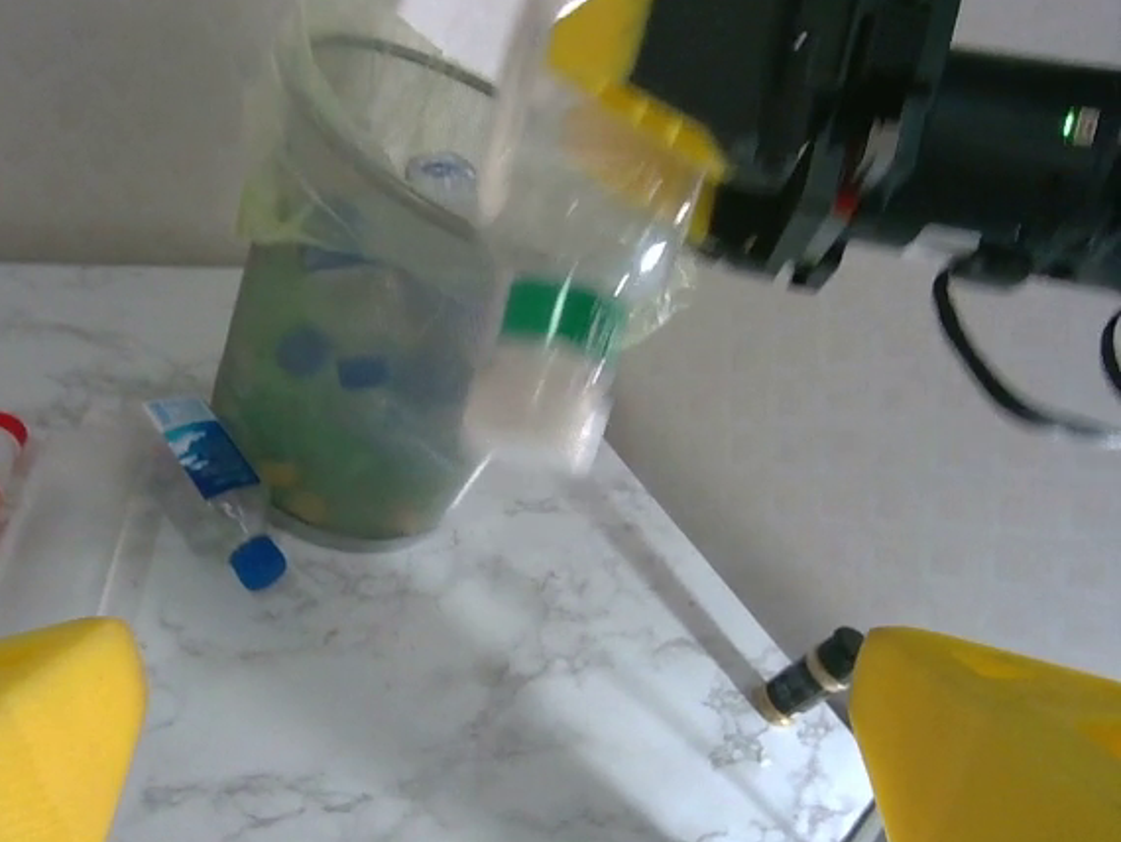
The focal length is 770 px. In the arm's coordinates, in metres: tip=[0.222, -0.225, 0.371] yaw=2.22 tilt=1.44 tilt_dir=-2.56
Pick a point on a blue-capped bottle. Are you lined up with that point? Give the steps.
Blue-capped bottle: pixel (217, 471)
Going straight down, the gripper lands: below the picture
Gap right in the picture: about -0.047 m
Gap up in the picture: about 0.310 m
Picture right, in the arm's axes = (cos(yaw), sin(yaw)) = (cos(2.22), sin(2.22)) = (-0.605, 0.797)
Picture up, in the arm's axes = (-sin(yaw), cos(yaw)) = (-0.797, -0.605)
Move = gap right * picture right + gap up * picture up = -0.047 * (-0.605, 0.797) + 0.310 * (-0.797, -0.605) = (-0.219, -0.225) m
New position = tip + move = (0.222, -0.225) + (-0.219, -0.225) = (0.003, -0.450) m
Distance to move = sqrt((-0.219)^2 + (-0.225)^2) = 0.314 m
Lined up (within 0.02 m)? 0.314 >= 0.02, so no
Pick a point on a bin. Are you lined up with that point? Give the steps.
Bin: pixel (325, 252)
Going straight down, the gripper lands: below the picture
Gap right in the picture: about -0.037 m
Gap up in the picture: about 0.341 m
Picture right, in the arm's axes = (cos(yaw), sin(yaw)) = (cos(2.22), sin(2.22)) = (-0.605, 0.797)
Picture up, in the arm's axes = (-sin(yaw), cos(yaw)) = (-0.797, -0.605)
Move = gap right * picture right + gap up * picture up = -0.037 * (-0.605, 0.797) + 0.341 * (-0.797, -0.605) = (-0.249, -0.236) m
New position = tip + move = (0.222, -0.225) + (-0.249, -0.236) = (-0.027, -0.461) m
Distance to move = sqrt((-0.249)^2 + (-0.236)^2) = 0.343 m
Lined up (within 0.02 m)? 0.343 >= 0.02, so no
